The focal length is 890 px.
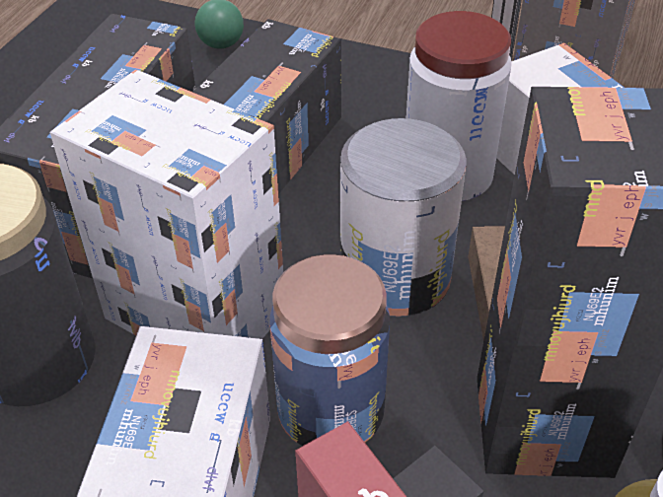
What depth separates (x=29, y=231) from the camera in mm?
452

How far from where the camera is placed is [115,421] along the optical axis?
434mm

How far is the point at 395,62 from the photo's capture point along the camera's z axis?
781 millimetres

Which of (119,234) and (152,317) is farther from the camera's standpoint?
(152,317)

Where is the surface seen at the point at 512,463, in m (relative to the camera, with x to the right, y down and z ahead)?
(0.100, 0.119, 0.490)

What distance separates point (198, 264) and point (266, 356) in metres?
0.111

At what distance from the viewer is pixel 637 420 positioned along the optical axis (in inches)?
17.92

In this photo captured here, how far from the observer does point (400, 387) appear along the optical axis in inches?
21.30

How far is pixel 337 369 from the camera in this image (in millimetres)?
447

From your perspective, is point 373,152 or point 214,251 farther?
point 373,152

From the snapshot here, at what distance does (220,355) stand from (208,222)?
69 mm

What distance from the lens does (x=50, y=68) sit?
2.556 feet

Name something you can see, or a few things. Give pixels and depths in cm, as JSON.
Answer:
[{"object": "box", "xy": [595, 272], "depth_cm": 37.8}, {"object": "jar", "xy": [330, 347], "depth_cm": 43.8}]

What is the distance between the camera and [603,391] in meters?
0.439

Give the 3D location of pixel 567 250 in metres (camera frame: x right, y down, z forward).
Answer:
(0.098, 0.001, 0.369)

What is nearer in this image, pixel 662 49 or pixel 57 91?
pixel 57 91

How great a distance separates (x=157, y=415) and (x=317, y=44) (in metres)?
0.337

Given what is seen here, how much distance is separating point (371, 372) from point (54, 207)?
0.238m
